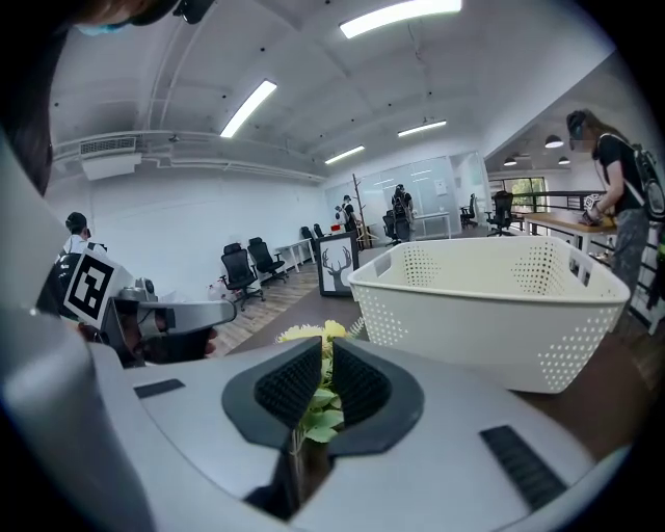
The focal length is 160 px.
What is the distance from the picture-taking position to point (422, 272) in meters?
0.366

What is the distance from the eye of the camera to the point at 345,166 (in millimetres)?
4960

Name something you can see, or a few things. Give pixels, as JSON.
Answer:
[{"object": "basket", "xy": [488, 302]}]

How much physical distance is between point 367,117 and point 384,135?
982mm

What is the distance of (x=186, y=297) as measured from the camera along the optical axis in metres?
2.334

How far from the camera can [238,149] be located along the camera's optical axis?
299.4 centimetres

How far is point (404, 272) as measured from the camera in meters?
0.381

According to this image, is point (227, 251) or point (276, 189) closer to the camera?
point (227, 251)

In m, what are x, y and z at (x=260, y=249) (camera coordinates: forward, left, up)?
(3.566, 1.660, 0.294)

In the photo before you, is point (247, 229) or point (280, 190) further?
point (280, 190)

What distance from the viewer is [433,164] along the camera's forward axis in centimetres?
350.9

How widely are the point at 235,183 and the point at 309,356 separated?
4.435m

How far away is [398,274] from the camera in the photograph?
1.177 feet

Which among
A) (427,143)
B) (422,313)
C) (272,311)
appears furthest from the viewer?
(427,143)

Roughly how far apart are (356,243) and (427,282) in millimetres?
230

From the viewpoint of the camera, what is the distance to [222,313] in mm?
150

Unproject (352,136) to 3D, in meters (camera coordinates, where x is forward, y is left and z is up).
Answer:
(3.954, -0.685, 3.767)

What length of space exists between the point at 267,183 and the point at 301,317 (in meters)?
4.627
